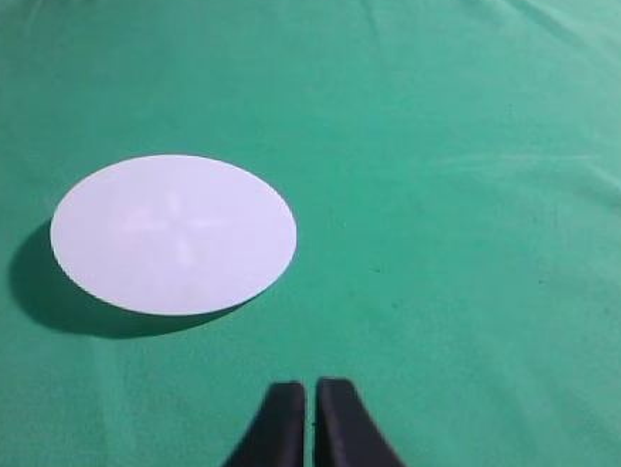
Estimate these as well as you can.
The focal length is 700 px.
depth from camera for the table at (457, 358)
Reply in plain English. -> From the lens, the table at (457, 358) is about 11 in away.
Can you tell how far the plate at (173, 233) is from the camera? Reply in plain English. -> From where the picture was taken, the plate at (173, 233) is about 14 in away.
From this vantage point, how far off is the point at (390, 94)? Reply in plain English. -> The camera is separated from the point at (390, 94) by 19 in.
